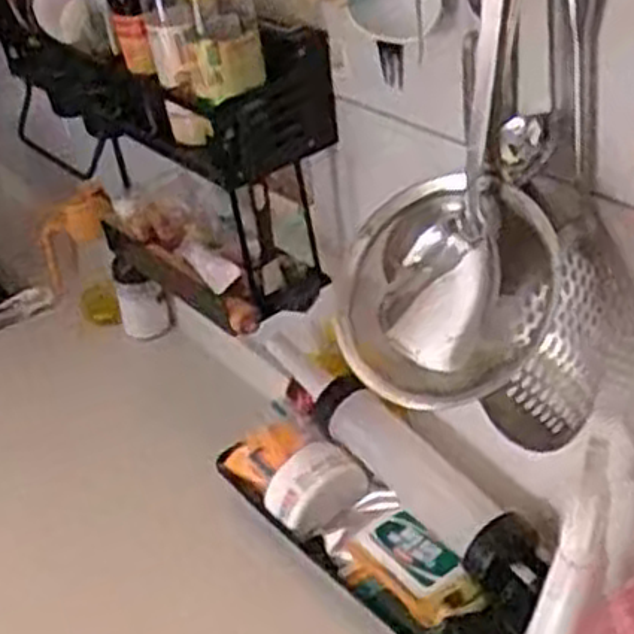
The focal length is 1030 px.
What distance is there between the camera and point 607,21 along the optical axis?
0.621m

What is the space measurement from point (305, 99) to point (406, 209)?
0.220 meters

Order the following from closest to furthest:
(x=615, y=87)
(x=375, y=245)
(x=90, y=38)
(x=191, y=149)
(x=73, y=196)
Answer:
(x=615, y=87) → (x=375, y=245) → (x=191, y=149) → (x=90, y=38) → (x=73, y=196)

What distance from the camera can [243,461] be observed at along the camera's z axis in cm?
102.6

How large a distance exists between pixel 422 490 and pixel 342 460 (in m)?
0.089

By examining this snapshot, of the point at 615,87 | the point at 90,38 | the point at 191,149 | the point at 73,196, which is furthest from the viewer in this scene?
the point at 73,196

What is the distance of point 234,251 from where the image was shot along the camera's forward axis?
991 mm

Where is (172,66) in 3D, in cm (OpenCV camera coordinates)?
(-12.5, -21.6, 88.1)

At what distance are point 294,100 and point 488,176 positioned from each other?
0.251 m

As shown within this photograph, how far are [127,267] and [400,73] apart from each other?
54.6 centimetres

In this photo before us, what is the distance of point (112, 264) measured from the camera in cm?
126.3

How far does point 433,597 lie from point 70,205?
26.19 inches

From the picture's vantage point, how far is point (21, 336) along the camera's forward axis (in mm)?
1373

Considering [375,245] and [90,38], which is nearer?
[375,245]

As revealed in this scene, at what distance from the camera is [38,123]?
1.187m

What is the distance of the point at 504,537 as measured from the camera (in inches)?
33.60

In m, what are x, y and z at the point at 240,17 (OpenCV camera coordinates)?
(-0.062, -0.244, 0.832)

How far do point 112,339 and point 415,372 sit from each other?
2.477ft

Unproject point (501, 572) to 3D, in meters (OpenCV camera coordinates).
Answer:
(0.150, 0.207, 0.847)

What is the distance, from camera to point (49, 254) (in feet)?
4.425

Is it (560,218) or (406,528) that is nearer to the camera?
(560,218)

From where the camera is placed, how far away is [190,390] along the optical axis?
1.347 meters

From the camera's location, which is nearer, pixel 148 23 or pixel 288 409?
pixel 148 23
